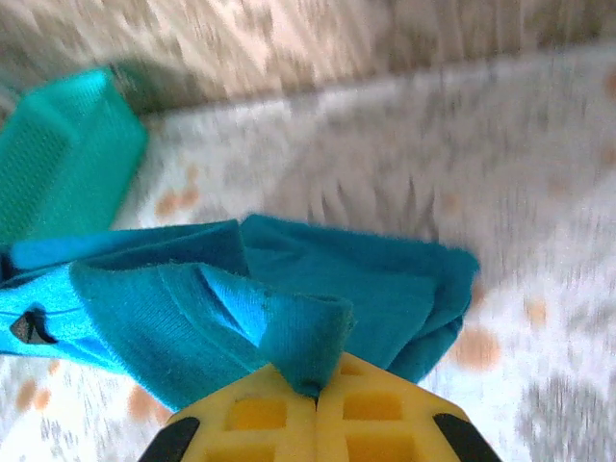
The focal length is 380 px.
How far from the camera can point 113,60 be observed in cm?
51.7

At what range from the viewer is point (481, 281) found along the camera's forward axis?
0.928 ft

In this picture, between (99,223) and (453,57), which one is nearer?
(453,57)

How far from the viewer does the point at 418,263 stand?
303 millimetres

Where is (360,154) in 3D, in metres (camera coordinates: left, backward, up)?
(-0.050, -0.381, 0.077)

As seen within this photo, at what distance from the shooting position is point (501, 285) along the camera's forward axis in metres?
0.275

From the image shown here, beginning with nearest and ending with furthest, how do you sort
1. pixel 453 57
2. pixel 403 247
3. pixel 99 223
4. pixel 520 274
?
pixel 520 274 < pixel 403 247 < pixel 453 57 < pixel 99 223

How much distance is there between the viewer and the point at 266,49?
1.404 ft

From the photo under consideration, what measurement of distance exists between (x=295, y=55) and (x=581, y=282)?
354 mm

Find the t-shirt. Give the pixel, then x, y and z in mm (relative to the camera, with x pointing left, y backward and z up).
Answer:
(308,337), at (0, -75, -21)

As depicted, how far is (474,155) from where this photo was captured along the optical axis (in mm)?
324

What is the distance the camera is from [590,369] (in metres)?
0.234

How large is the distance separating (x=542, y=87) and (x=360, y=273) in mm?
224

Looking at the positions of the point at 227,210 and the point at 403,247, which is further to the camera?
the point at 227,210

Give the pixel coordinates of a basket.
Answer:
(63, 164)

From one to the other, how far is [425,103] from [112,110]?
41.6cm

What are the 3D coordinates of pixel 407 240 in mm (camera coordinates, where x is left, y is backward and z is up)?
(-81, -316, -8)

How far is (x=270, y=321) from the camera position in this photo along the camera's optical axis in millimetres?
81

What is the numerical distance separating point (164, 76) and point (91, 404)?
1.401ft
